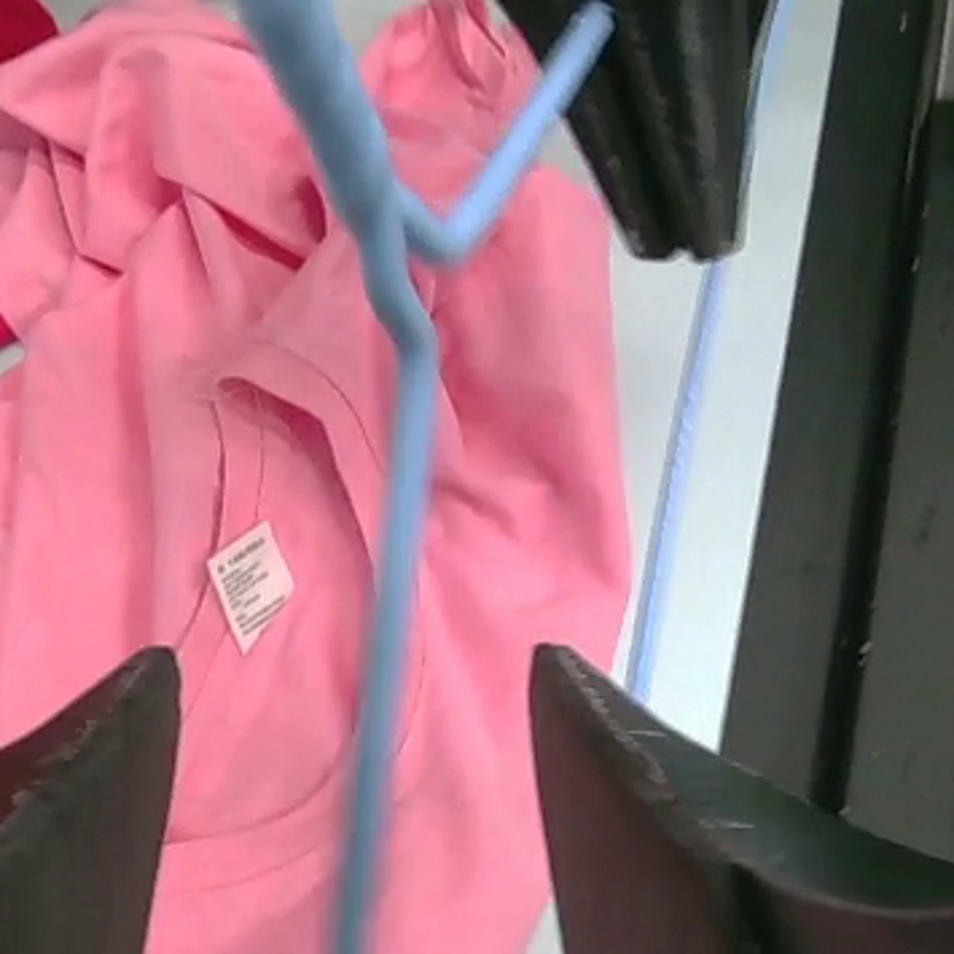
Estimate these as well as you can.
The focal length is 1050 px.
How far is the small white tag from the end effector fingertips? In cm, please. Just the number.
Answer:
23.7
